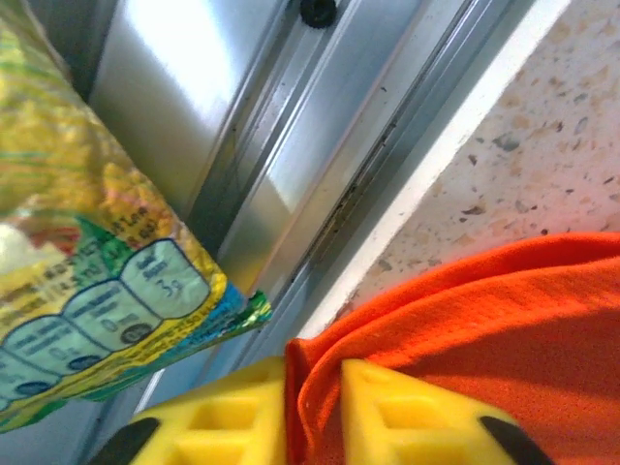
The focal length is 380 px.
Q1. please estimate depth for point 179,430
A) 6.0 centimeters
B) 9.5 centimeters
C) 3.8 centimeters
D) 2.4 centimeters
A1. A) 6.0 centimeters

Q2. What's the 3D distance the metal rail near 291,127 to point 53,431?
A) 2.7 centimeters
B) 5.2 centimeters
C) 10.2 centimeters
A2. C) 10.2 centimeters

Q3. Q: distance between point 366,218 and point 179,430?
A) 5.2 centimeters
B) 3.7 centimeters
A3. A) 5.2 centimeters

